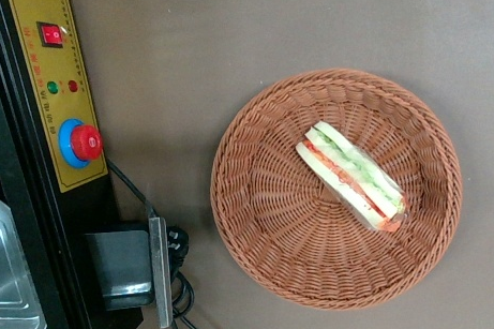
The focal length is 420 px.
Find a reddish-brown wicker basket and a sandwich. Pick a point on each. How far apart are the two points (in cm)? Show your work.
Reddish-brown wicker basket: at (287, 232), depth ≈ 55.3 cm
Sandwich: at (339, 163), depth ≈ 44.8 cm
Difference across the image ≈ 9.9 cm
Depth difference = 55.3 - 44.8 = 10.5 cm
Straight-line distance = √(difference across the image² + depth difference²) = √(9.9² + 10.5²) = 14.4 cm
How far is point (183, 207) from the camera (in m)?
0.579
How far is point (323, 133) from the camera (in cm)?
47.4
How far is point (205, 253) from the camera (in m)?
0.597
